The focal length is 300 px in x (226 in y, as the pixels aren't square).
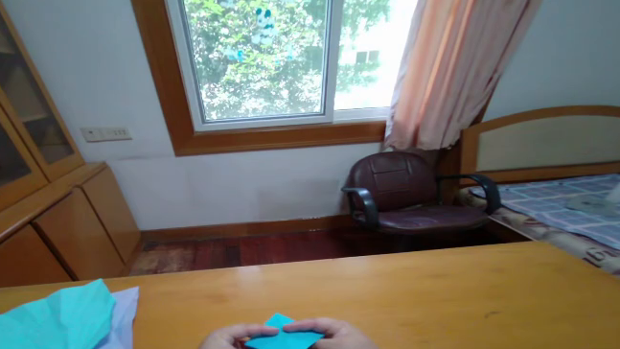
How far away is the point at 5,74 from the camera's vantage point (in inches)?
50.01

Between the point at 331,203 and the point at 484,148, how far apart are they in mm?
867

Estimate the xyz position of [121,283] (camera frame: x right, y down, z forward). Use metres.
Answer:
(-0.355, 0.266, 0.471)

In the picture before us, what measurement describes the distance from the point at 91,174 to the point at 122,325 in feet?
4.109

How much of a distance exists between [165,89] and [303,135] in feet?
2.500

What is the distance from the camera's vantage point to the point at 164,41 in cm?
144.8

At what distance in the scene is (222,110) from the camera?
530.2 cm

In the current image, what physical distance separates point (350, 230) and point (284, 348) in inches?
69.54

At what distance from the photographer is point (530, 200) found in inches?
66.43

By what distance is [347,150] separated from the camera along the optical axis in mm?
1959

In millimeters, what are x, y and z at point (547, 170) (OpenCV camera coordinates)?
(1271, 13, 1972)

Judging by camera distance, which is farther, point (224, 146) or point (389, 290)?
point (224, 146)

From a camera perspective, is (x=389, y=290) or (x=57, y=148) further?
(x=57, y=148)

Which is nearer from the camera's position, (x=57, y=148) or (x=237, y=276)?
(x=237, y=276)

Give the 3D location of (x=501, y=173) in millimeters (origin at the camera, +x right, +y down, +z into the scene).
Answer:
(1028, 27, 1933)

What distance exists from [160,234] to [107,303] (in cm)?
152.1

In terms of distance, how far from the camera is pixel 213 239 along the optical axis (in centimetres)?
184.6

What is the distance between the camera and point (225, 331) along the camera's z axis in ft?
0.988

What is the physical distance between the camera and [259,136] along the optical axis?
1.731 metres

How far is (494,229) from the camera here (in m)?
1.654

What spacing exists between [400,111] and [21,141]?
5.739 feet
